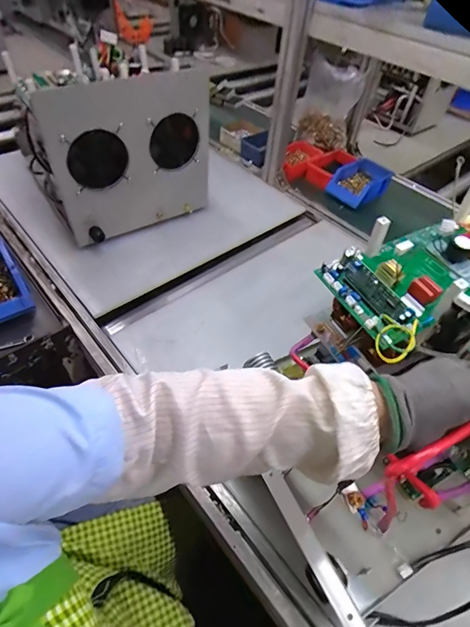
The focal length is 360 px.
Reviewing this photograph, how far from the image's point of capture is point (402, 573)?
421 mm

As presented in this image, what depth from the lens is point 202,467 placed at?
0.959 ft

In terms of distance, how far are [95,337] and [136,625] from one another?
1.403 feet

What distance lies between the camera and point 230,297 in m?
0.71

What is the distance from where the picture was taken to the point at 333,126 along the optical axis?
1.04 metres

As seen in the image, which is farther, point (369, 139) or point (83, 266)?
point (369, 139)

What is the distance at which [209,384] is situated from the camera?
30.1 cm

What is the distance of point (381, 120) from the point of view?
1269 mm

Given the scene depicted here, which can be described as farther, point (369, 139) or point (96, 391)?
point (369, 139)

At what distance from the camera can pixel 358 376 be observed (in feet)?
0.99

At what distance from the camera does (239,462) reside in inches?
11.49

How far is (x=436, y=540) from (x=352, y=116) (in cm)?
103.7

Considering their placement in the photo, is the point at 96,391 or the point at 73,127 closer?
the point at 96,391

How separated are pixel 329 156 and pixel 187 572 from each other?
1.10m

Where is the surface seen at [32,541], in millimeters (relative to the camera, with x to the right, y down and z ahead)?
(-136, 153, 243)

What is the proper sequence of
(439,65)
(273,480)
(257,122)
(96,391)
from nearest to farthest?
(96,391), (273,480), (439,65), (257,122)

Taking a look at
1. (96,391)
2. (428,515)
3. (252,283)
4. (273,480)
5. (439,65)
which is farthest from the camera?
(439,65)

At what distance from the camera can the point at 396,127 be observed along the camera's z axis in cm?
128.0

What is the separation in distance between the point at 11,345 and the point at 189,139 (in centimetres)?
50.6

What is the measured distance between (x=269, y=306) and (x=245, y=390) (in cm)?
42.4

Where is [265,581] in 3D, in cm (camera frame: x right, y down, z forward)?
(3.7, 32.2, 43.5)

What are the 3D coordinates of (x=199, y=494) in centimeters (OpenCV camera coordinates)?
(-4.7, 24.2, 48.2)

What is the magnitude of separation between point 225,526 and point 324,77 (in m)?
1.13
